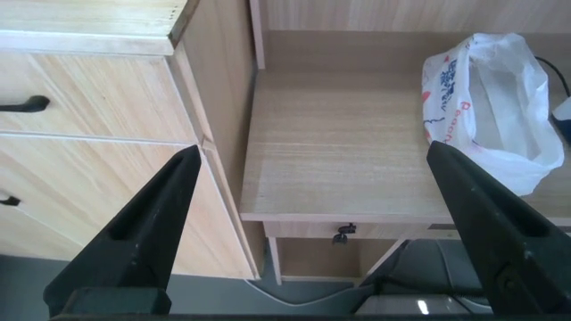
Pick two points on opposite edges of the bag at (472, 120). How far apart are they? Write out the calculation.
Real size ≈ 22.0 cm
Edge pixels: (425, 131), (548, 104)
Size in the image = √((548 - 425)² + (131 - 104)²) = 126 px
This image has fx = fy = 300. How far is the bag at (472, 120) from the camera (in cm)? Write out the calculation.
Distance from the camera = focal length · real size / size in the image = 300 · 22.0 / 126 = 52.4 cm
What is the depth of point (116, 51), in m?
0.26
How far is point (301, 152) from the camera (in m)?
0.50
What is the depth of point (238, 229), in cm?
62.3
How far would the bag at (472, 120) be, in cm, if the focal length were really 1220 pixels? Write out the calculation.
Distance from the camera = focal length · real size / size in the image = 1220 · 22.0 / 126 = 213.0 cm
